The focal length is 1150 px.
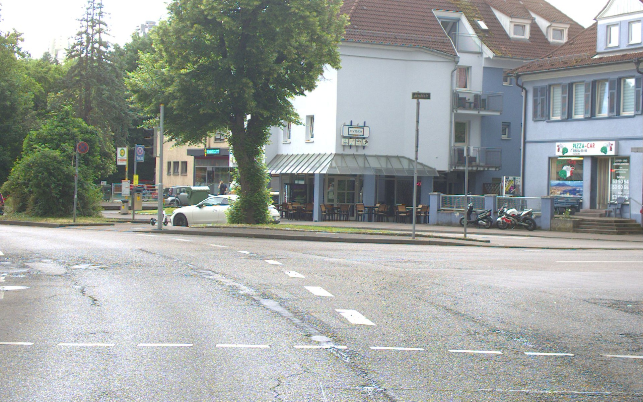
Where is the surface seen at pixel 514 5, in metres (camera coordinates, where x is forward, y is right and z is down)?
(63.54, 10.79, -10.52)

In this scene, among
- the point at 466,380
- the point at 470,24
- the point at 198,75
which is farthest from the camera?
the point at 470,24

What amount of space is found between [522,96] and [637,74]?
13.0 metres

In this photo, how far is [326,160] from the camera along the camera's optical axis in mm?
57737

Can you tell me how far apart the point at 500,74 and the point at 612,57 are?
1126 cm

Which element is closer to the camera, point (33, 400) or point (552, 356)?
point (33, 400)

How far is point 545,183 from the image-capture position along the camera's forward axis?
54036 millimetres

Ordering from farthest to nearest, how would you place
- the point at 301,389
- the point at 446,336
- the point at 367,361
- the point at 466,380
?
the point at 446,336
the point at 367,361
the point at 466,380
the point at 301,389

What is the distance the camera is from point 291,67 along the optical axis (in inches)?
1469

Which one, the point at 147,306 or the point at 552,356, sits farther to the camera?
the point at 147,306

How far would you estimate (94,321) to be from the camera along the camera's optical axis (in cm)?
1220

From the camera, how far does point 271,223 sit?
39.0 m

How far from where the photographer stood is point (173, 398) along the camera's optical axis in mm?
7926

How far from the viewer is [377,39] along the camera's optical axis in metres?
56.6

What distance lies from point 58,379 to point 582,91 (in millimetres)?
45750

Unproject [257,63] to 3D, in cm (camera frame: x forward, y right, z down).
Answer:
(3717, -202, -429)

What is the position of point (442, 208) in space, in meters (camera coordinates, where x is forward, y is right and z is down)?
(52.43, 5.65, 0.53)

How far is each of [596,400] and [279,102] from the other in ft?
102

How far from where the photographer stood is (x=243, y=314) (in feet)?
43.2

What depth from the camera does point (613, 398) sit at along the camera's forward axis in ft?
27.9

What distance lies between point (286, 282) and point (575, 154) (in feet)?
119

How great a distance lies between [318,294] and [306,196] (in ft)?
156

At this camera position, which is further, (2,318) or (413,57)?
(413,57)
